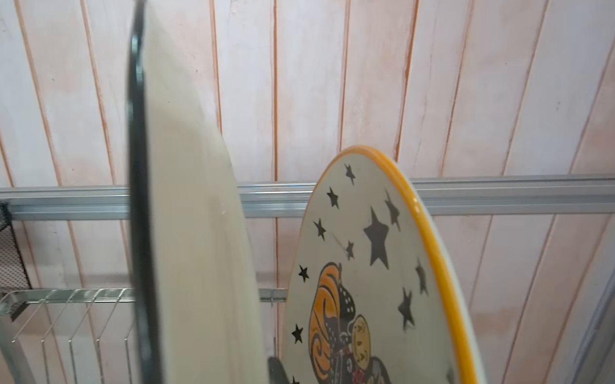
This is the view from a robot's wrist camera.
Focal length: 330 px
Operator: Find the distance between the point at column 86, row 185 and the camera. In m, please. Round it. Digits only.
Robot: 0.37
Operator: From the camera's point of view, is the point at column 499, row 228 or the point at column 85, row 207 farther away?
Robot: point at column 499, row 228
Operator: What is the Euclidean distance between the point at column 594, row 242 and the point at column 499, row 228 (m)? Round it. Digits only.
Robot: 0.12
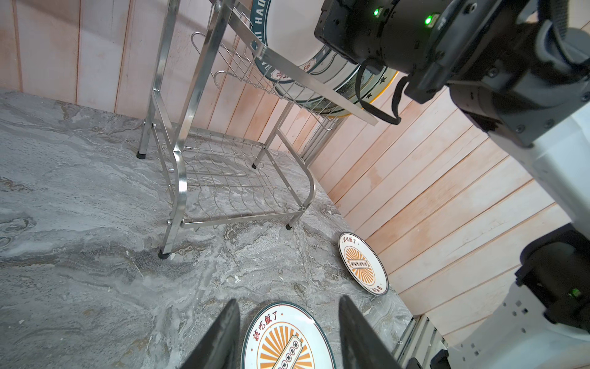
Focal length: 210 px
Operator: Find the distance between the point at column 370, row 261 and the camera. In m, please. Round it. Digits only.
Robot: 0.66
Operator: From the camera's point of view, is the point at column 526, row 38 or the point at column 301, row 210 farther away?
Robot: point at column 301, row 210
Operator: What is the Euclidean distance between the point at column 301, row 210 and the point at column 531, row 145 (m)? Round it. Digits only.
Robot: 0.39
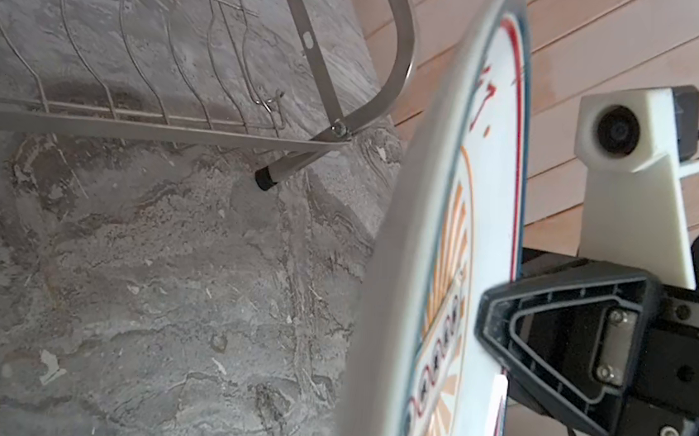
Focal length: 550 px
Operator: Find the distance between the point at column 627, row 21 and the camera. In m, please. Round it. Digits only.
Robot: 0.64
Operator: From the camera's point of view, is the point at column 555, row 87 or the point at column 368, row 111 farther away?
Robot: point at column 555, row 87
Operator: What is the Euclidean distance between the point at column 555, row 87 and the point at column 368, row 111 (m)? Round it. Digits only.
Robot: 0.40
